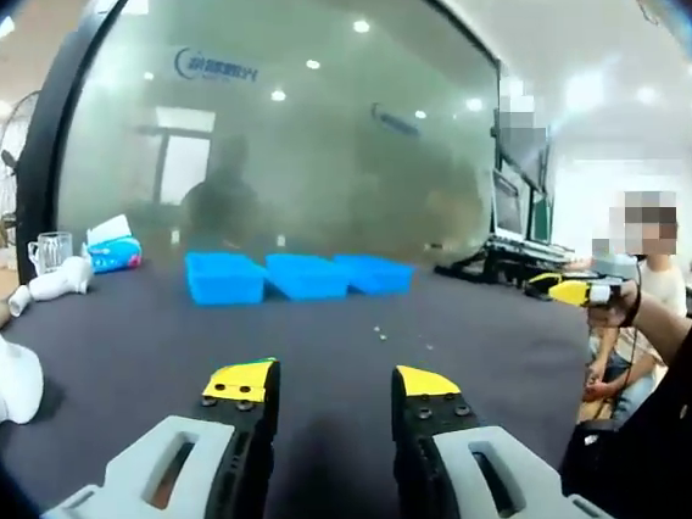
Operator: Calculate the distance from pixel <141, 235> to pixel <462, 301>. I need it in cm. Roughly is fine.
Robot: About 76 centimeters.
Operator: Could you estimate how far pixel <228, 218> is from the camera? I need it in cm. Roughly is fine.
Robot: About 60 centimeters.
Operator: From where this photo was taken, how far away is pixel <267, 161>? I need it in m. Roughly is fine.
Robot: About 0.63 meters.
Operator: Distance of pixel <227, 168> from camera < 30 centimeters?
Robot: No.
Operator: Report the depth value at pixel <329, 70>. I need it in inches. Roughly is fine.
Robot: About 26 inches.
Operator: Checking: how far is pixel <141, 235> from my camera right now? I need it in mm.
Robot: About 480 millimeters.
